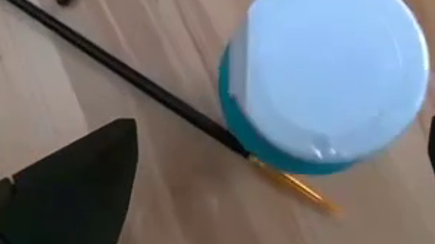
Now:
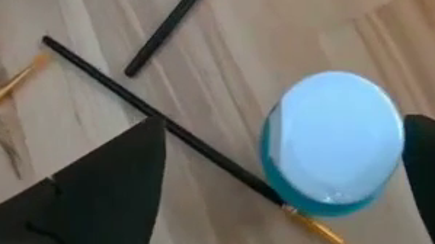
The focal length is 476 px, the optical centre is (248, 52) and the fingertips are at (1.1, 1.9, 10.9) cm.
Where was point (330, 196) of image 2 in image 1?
[322, 154]
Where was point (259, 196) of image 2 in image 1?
[219, 145]
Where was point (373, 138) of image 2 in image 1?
[383, 70]
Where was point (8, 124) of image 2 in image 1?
out of view
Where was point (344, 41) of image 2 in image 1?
out of view
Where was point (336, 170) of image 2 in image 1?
[330, 119]
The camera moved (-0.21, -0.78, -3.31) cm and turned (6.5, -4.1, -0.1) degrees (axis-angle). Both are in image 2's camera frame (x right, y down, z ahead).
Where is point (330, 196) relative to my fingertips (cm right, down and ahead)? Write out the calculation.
Match in image 1: (322, 154)
Lens distortion: small
Corrected for the turn = (322, 154) rotated by (-6.5, 4.1, 0.1) degrees = (360, 214)
Parallax in x = 360 - 330 = 30 px
Pixels from centre = 360 - 248 = 112 px
Depth = (focal length * move right - pixels from centre * move ahead) / parallax = (476 * (-0.21) - 112 * (-3.31)) / 30 = (-99.96 - (-370.72)) / 30 = 270.76 / 30 = 9.0 cm
Right of the camera = (x - centre x) * depth / focal length = (330 - 248) * 9.0 / 476 = 1.6 cm
Down from the camera = (y - centre y) * depth / focal length = (196 - 52) * 9.0 / 476 = 2.7 cm
Offset = (right, down, depth) - fingertips = (1.6, 2.7, 9.0) - (1.1, 1.9, 10.9) = (0.5, 0.8, -1.9) cm
Between the fingers? yes
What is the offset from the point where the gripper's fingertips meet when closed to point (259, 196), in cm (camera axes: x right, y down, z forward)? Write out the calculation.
Match in image 1: (219, 145)
Lens distortion: small
Corrected for the turn = (219, 145) rotated by (-6.5, 4.1, 0.1) degrees = (253, 202)
Parallax in x = 253 - 259 = -6 px, too small to triangulate
Depth by eye ≈ 18.5 cm
Right of the camera = (x - centre x) * depth / focal length = (259 - 248) * 18.5 / 476 = 0.4 cm
Down from the camera = (y - centre y) * depth / focal length = (196 - 52) * 18.5 / 476 = 5.6 cm
Offset = (right, down, depth) - fingertips = (0.4, 5.6, 18.5) - (1.1, 1.9, 10.9) = (-0.7, 3.7, 7.6) cm
Between the fingers? no
